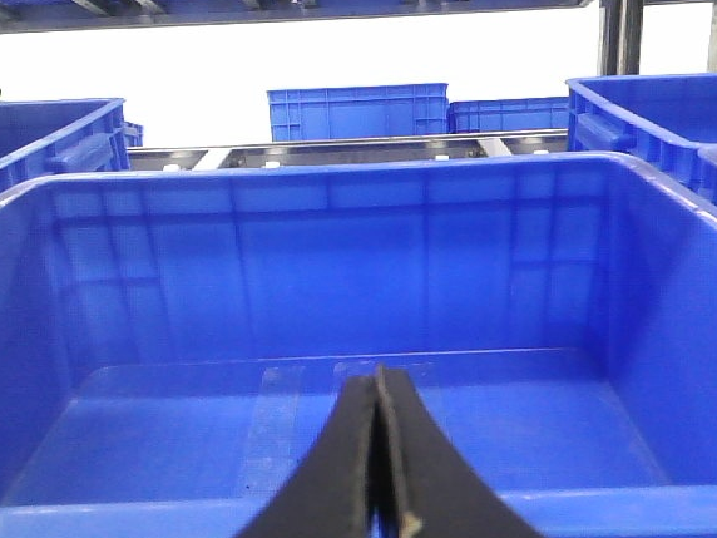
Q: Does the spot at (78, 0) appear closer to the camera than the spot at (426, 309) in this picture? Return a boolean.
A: False
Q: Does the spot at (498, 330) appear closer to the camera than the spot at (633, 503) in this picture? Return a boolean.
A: False
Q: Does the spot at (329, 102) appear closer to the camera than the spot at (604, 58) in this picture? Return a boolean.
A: True
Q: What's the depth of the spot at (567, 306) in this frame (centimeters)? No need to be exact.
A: Measured from the camera, the spot at (567, 306) is 48 centimeters away.
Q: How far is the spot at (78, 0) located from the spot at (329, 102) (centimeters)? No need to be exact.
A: The Euclidean distance from the spot at (78, 0) to the spot at (329, 102) measures 88 centimeters.
